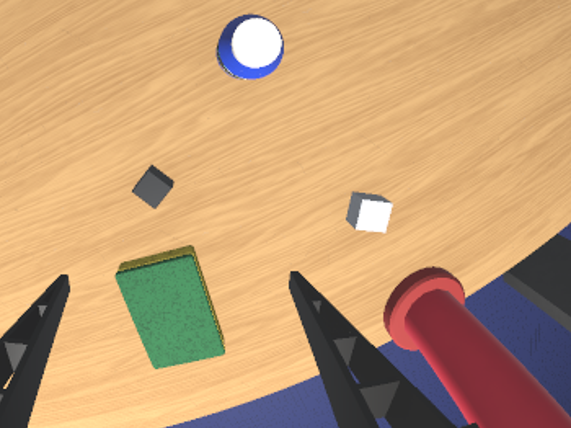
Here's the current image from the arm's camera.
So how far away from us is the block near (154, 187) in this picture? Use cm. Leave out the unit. 31.8
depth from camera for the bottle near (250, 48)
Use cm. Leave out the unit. 23.7
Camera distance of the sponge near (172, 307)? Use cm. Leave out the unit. 35.0
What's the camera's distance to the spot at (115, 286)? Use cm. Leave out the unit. 36.2
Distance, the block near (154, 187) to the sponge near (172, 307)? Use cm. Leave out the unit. 10.9
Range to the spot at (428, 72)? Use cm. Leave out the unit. 35.7
